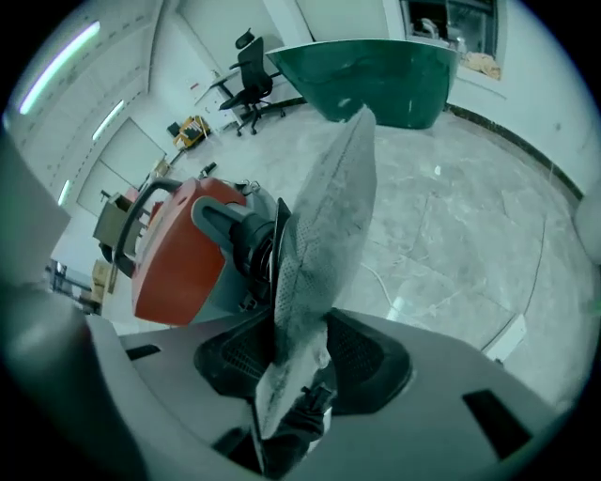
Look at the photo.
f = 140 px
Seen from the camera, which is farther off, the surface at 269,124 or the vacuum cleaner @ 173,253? surface at 269,124
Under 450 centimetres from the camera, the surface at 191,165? yes
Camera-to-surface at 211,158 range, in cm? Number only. 157.3
